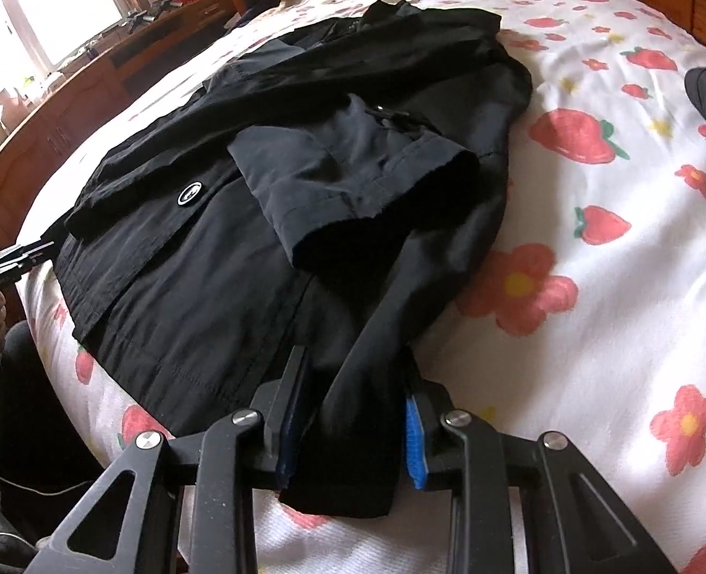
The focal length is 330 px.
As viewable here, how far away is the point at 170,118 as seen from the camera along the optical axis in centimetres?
35.3

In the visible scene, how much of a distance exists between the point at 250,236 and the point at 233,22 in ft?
5.924

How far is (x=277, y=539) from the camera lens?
9.7 centimetres

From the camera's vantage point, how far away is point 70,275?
215 mm

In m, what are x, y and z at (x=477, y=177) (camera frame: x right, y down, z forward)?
(0.064, -0.055, 0.152)

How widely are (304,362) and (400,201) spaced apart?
84mm

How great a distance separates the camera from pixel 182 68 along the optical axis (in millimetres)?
705

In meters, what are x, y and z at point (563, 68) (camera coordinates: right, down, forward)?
(0.223, -0.228, 0.231)

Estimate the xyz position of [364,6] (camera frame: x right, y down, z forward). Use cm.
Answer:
(2.8, -67.6, 56.9)

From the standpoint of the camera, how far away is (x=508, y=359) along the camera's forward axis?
4.65 inches

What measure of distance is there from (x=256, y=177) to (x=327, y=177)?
0.056m

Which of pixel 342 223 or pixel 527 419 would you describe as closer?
pixel 527 419

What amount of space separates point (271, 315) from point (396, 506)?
96mm

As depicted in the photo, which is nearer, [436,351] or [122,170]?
[436,351]

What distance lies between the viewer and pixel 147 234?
20.4 centimetres

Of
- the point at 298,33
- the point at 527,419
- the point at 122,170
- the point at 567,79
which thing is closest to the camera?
the point at 527,419

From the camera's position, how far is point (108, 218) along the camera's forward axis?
23.8cm

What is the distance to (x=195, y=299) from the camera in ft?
0.517

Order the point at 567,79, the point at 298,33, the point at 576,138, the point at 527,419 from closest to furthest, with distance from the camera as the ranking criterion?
the point at 527,419 → the point at 576,138 → the point at 567,79 → the point at 298,33

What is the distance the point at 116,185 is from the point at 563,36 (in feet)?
1.882

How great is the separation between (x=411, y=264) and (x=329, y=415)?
0.225 ft

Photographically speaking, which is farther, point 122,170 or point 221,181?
point 122,170

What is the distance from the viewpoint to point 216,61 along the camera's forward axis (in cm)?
58.4
